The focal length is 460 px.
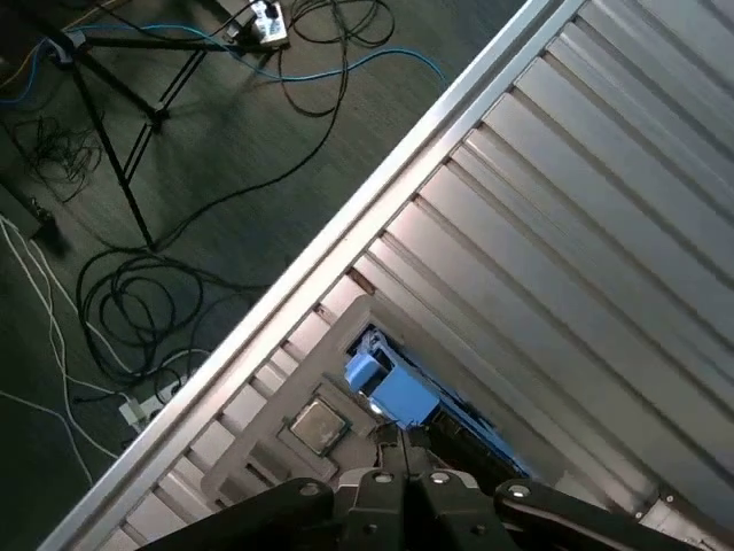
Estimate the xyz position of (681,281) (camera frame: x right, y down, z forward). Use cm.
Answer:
(25.8, 0.1, 36.7)

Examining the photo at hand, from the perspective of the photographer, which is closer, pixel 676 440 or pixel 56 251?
pixel 676 440

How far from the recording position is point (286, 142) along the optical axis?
1.214 metres

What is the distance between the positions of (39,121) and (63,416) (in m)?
0.801

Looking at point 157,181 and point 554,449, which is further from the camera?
point 157,181

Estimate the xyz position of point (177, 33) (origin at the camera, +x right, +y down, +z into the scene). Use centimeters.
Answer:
(-50.2, -65.5, 118.9)

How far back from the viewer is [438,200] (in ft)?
1.214

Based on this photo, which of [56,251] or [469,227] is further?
[56,251]

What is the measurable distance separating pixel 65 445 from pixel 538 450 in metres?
1.319

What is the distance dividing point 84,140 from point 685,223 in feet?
4.475

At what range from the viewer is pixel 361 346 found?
281mm

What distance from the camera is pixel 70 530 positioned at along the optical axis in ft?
1.201

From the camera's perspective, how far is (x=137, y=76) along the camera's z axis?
1197 millimetres

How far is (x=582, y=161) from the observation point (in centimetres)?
36.9

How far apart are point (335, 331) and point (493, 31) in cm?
117.3

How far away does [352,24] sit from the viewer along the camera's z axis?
3.988 feet

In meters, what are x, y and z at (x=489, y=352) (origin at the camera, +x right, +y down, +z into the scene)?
(0.099, 0.058, 0.368)

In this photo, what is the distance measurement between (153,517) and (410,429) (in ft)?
1.037

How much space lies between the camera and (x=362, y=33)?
3.987 ft

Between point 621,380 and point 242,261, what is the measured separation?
100.9cm

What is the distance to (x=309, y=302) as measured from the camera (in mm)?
369
